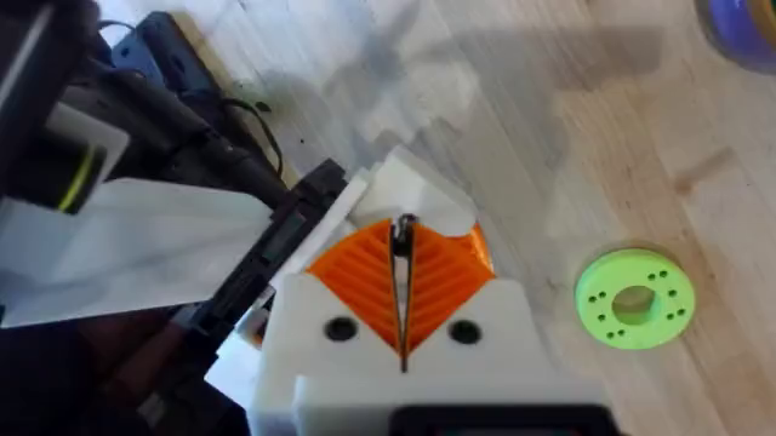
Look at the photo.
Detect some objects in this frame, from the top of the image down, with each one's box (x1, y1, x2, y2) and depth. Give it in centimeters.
purple round object: [706, 0, 776, 69], 26.7 cm
lime green plastic disc: [575, 248, 695, 350], 38.2 cm

